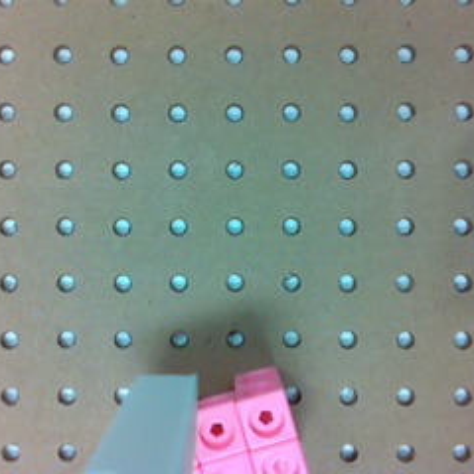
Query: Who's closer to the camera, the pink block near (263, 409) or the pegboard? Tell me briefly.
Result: Should be the pink block.
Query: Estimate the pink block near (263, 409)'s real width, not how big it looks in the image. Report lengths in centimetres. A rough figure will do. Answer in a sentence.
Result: I'd put it at 2 centimetres.
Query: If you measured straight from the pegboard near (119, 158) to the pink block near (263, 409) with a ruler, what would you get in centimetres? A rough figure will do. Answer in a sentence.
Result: That's roughly 12 centimetres.
